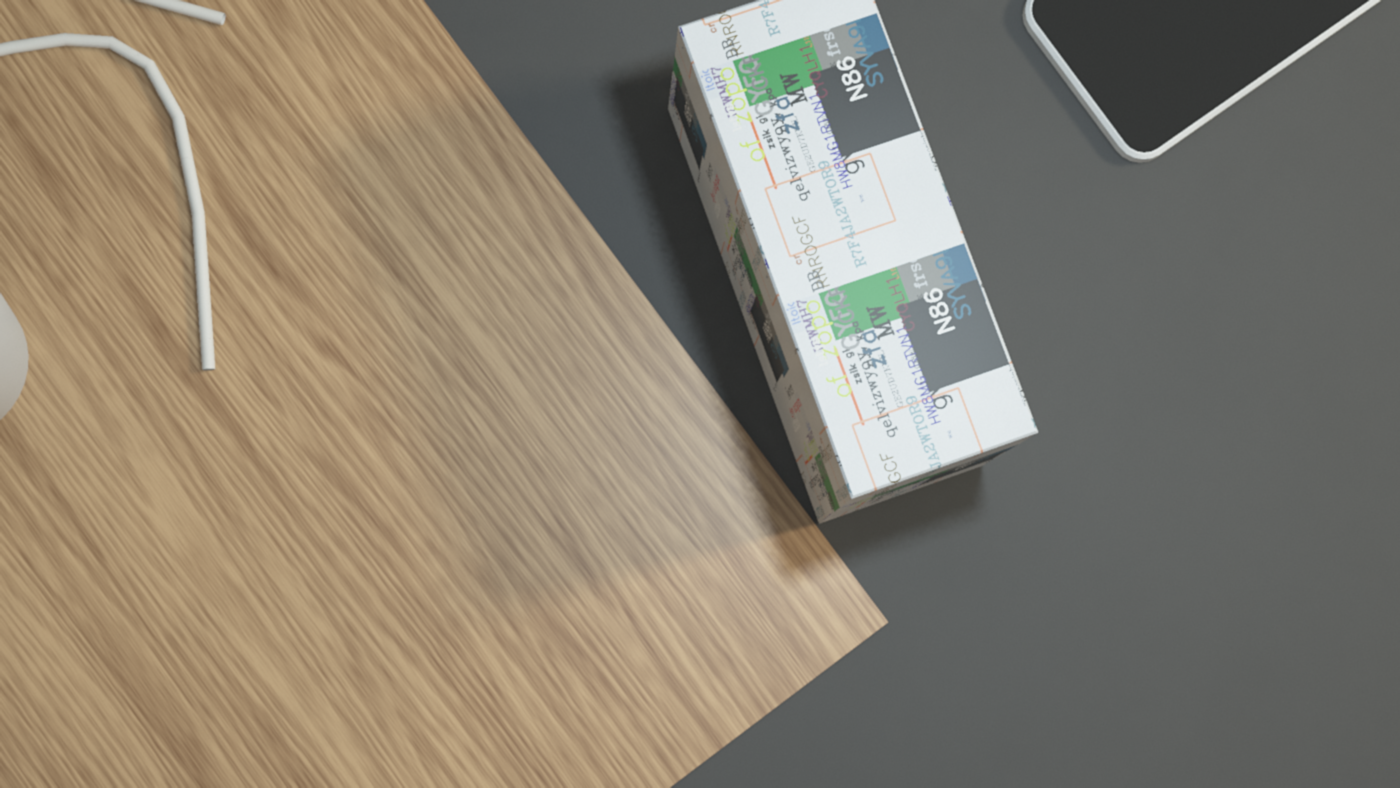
Could you estimate how far the box at (x=843, y=250) is from the camera?
668mm.
Guess how far the spot at pixel (x=756, y=355) is from the lens.
760mm.
distance the spot at pixel (x=1, y=286) and the box at (x=843, y=250)
309mm.
What is the depth value of the spot at pixel (x=892, y=16)?
782mm.
What depth would a depth sensor at the camera report for the spot at pixel (x=830, y=316)?
664mm.
please estimate depth for the spot at pixel (x=1, y=286)
748mm.
